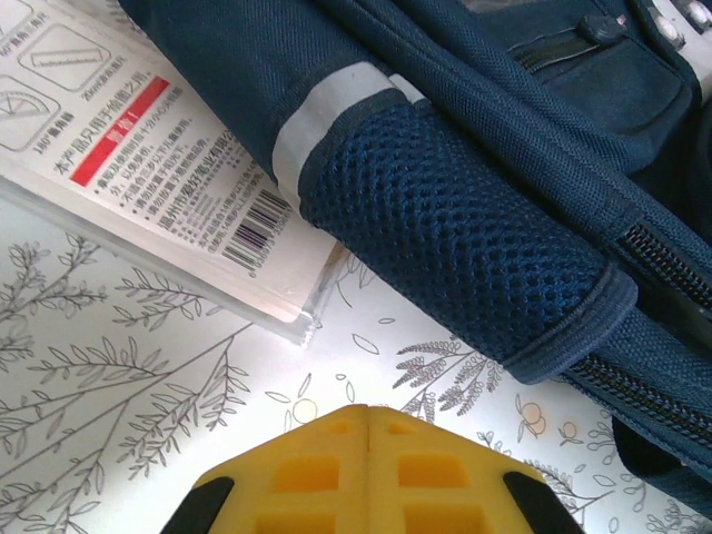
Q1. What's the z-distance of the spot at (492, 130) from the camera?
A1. around 11.1 cm

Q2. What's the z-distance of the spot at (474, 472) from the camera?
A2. around 6.5 cm

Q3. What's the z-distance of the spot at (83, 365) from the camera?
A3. around 14.5 cm

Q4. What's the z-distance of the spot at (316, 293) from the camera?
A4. around 17.4 cm

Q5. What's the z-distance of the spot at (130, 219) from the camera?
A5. around 15.6 cm

